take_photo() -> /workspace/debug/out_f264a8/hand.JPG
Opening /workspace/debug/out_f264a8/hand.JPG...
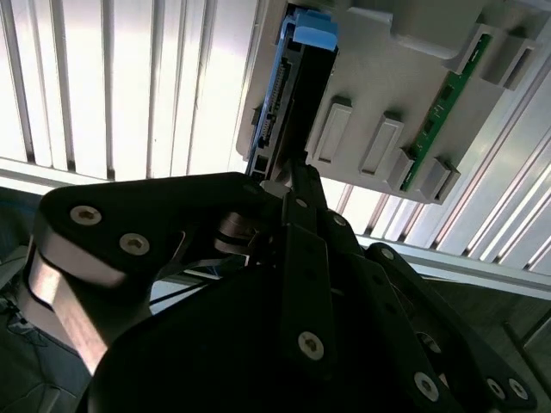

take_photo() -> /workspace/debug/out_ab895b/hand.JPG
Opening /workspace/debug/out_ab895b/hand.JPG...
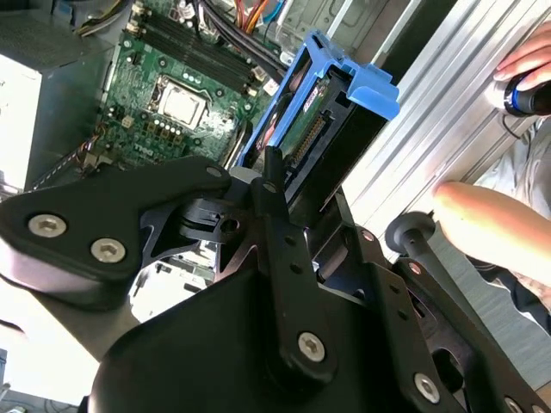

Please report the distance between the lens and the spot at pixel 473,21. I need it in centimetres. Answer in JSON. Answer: {"result_cm": 40}
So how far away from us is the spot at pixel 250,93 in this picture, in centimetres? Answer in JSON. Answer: {"result_cm": 41}
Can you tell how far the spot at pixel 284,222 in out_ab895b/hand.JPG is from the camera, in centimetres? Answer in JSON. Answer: {"result_cm": 10}
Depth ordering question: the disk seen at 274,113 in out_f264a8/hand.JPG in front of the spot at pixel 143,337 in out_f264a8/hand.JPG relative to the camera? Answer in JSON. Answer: {"result": false}
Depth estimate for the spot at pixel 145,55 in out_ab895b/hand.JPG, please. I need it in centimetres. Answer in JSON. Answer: {"result_cm": 40}
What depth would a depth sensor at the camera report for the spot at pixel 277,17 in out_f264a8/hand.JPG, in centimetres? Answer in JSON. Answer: {"result_cm": 26}
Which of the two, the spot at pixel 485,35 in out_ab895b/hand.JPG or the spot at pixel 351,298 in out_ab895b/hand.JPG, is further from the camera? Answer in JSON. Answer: {"result": "spot at pixel 485,35 in out_ab895b/hand.JPG"}
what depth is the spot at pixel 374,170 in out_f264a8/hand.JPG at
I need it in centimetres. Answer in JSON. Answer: {"result_cm": 32}
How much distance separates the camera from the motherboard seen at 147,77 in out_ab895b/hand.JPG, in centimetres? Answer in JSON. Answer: {"result_cm": 41}
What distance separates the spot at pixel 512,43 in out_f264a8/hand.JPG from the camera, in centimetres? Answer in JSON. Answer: {"result_cm": 25}
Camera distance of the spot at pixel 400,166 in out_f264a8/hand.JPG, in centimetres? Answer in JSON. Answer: {"result_cm": 31}
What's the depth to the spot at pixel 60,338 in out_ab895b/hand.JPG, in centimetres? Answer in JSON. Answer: {"result_cm": 6}
